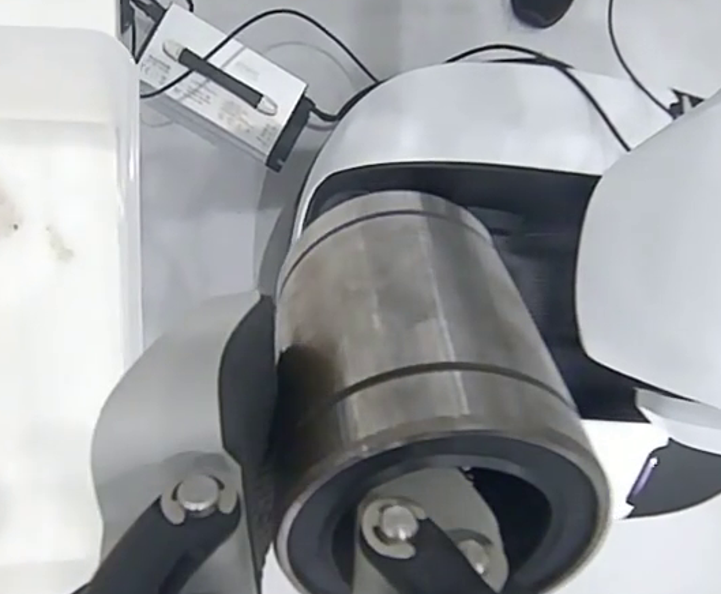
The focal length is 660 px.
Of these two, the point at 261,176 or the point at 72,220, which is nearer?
the point at 72,220

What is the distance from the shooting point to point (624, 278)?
0.430 metres

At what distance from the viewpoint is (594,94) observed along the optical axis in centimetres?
87.9

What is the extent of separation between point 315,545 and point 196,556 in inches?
1.34

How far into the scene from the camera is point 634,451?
89.0 cm

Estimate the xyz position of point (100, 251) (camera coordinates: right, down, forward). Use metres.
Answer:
(-0.147, -0.026, 0.365)

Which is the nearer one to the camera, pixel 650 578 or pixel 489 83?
pixel 489 83

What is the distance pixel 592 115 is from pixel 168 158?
2.149ft

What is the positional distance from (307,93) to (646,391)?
819mm

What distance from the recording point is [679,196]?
1.241 ft

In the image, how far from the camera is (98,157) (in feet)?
1.202

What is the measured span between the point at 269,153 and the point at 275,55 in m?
0.179

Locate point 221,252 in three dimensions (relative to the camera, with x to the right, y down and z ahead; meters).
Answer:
(-0.236, -0.075, 1.108)

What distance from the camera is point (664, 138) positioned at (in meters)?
0.416

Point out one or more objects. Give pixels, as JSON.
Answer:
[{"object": "metal cylinder", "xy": [423, 342]}]

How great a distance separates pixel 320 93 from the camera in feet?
3.717

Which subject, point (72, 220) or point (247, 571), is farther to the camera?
point (72, 220)

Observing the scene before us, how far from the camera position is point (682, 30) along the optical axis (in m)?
1.309
